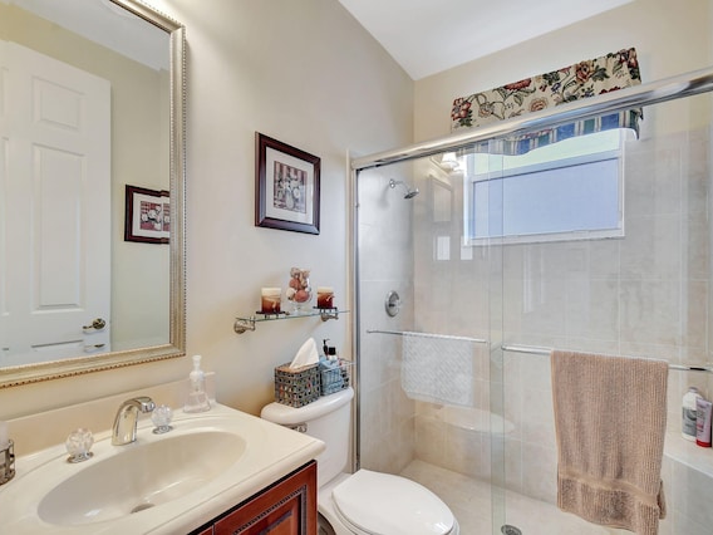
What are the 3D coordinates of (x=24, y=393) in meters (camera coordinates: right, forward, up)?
(-0.78, 0.85, -0.30)

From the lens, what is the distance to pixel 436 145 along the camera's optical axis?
1.71 meters

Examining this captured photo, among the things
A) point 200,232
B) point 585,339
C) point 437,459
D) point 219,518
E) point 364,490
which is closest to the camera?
point 219,518

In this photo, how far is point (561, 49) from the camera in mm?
1993

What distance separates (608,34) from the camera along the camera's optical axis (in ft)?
6.14

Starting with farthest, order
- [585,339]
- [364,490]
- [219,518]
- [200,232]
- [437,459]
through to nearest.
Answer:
[437,459] → [585,339] → [364,490] → [200,232] → [219,518]

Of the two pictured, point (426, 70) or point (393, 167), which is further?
point (426, 70)

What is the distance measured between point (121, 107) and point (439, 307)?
1.62m

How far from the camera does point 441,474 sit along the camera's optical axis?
211 cm

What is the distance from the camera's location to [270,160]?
1.42m

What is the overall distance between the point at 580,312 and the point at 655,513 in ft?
2.78

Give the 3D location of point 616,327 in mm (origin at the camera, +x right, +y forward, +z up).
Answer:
(1237, 1675, -283)

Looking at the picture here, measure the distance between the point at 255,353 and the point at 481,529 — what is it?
1.46m

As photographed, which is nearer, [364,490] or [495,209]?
[364,490]

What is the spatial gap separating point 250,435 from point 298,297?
0.55m

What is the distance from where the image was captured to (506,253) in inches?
72.3

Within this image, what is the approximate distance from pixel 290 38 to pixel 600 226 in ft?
5.59

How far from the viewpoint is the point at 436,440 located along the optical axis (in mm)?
2132

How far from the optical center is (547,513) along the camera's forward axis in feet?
5.99

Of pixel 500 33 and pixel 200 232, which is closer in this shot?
pixel 200 232

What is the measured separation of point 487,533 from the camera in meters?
1.74

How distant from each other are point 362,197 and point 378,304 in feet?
1.94

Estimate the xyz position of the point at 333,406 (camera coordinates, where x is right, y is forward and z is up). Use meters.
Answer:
(-0.09, 1.37, -0.53)
